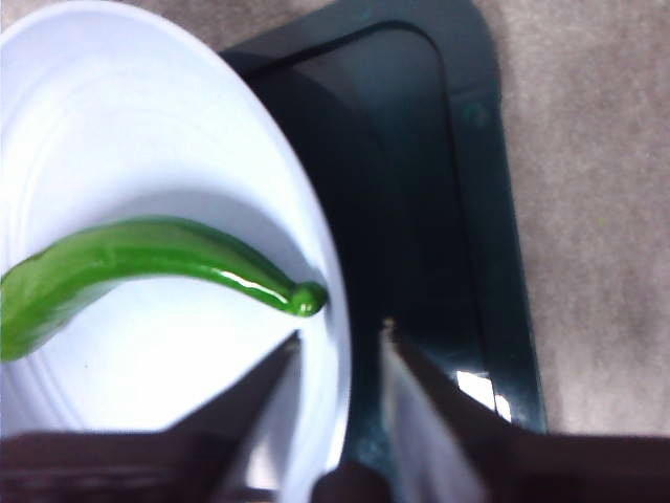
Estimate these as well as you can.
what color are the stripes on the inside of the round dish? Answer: There are no stripes, the inside is plain white.
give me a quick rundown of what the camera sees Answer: A round dish holds one curved green vegetable and sits over a dark tray with rounded corners. The surface underneath is a mottled grey-brown. Blurry gripper fingers show along the bottom edge.
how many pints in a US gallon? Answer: 8 pints
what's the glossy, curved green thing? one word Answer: Pepper
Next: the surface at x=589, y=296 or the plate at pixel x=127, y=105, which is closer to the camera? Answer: The surface at x=589, y=296, by the look of it.
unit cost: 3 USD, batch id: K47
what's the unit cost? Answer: The unit cost is 3 USD.
